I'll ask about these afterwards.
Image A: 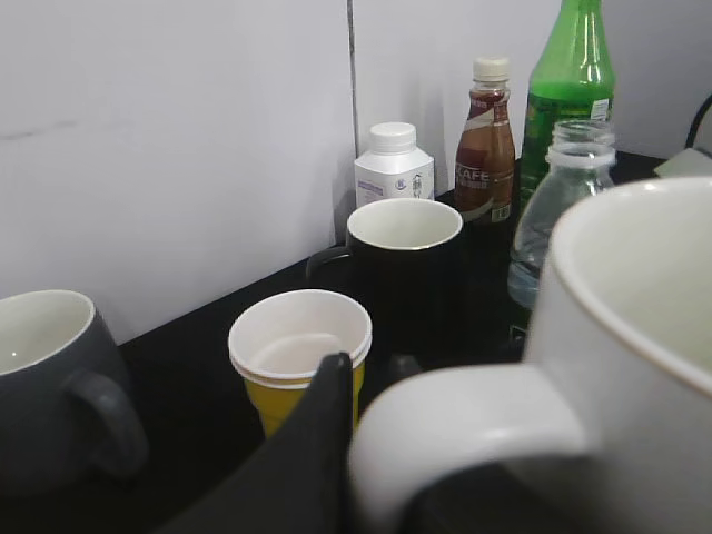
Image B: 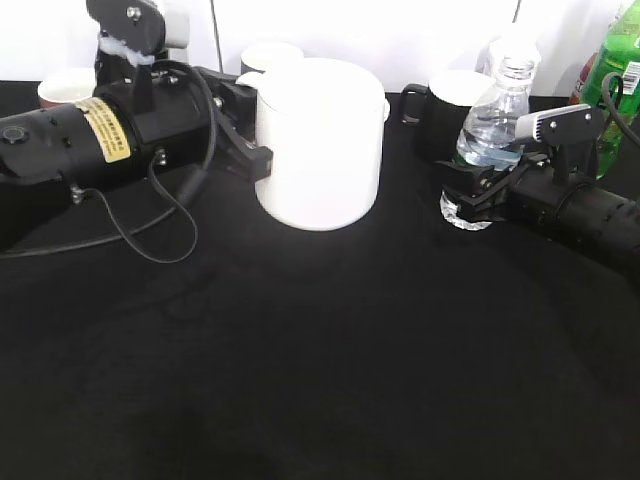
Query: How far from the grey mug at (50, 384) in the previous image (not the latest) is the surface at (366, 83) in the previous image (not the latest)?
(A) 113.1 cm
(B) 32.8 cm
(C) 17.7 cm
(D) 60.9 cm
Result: B
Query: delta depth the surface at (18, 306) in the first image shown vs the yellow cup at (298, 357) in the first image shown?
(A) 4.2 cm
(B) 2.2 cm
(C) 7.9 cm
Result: A
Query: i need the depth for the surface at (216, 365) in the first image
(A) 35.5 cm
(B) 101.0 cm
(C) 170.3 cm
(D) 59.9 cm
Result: A
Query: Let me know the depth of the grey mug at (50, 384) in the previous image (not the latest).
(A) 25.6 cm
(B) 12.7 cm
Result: A
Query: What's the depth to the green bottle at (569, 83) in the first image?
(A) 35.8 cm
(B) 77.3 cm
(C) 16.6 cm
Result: A
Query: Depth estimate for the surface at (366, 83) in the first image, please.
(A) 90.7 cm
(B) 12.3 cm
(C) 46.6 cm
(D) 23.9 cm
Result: C
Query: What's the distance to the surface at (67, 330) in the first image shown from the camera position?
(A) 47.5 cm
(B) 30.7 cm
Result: B
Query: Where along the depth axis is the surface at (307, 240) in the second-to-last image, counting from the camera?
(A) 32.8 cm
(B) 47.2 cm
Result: B
